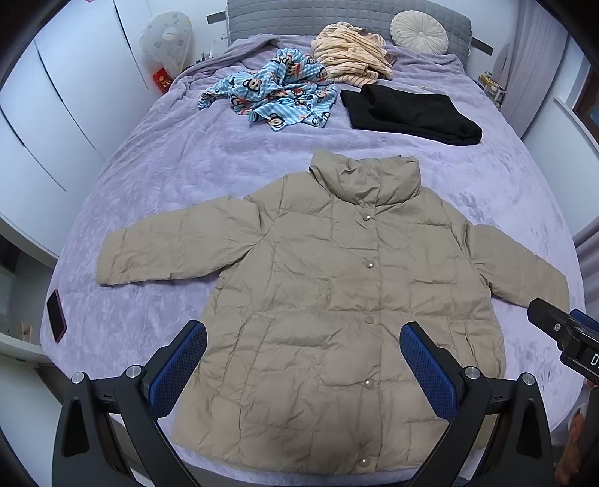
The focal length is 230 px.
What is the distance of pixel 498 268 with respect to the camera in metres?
0.353

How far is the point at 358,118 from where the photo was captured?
1.866ft

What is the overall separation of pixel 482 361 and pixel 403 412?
0.179m

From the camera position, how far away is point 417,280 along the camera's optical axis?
1.237 ft

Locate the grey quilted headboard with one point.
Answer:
(299, 14)

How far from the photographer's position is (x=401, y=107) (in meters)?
0.562

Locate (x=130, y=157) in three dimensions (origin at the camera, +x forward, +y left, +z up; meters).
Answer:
(0.577, 0.584, 0.339)

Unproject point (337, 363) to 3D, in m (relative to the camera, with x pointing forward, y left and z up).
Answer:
(0.307, -0.052, -0.156)

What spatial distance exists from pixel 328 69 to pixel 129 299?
1.040 meters

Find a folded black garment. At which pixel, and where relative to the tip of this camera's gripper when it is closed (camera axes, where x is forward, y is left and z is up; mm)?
(407, 112), offset (439, -337, 490)

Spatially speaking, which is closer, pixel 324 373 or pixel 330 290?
pixel 324 373

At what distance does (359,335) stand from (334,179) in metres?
0.296

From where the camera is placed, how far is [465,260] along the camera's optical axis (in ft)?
1.225

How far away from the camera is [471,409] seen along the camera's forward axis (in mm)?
43

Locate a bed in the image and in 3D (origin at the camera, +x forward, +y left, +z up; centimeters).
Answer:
(157, 180), at (51.5, 39.1, 20.7)

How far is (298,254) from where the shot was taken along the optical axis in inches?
16.05

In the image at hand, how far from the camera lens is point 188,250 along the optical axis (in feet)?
1.342

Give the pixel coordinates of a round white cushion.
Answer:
[419, 32]

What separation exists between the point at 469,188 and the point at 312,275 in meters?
0.490

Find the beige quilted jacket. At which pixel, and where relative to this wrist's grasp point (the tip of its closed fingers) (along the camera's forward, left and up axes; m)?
(337, 306), offset (0.231, -0.058, -0.047)

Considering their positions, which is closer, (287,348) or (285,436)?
(285,436)

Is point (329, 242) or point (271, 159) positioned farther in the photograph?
point (271, 159)

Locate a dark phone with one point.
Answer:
(56, 317)
